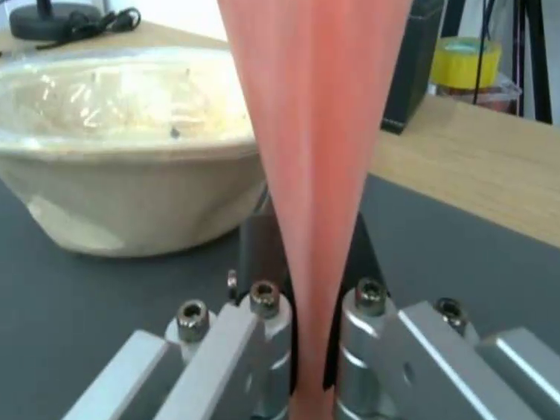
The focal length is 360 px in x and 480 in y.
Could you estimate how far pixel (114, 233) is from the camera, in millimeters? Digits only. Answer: 196
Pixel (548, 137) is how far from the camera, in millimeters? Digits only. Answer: 419
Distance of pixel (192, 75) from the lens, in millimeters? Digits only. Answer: 271
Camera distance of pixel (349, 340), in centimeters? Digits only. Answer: 9.6
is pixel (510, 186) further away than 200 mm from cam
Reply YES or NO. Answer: YES
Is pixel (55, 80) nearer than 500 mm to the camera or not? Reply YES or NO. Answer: YES
